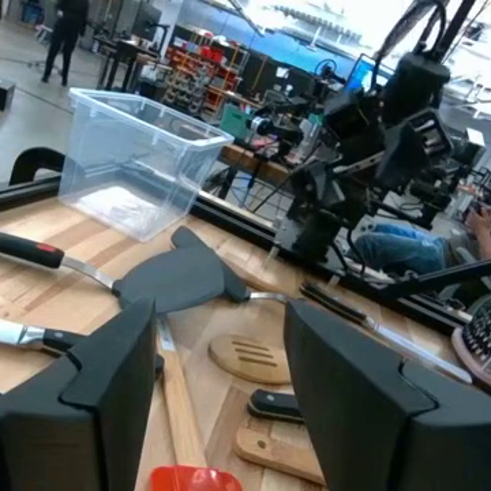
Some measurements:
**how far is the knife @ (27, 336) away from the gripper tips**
Close to 10.0 in.

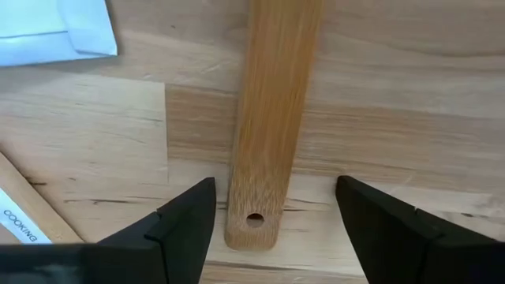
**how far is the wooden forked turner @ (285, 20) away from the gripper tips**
Close to 2.5 in.

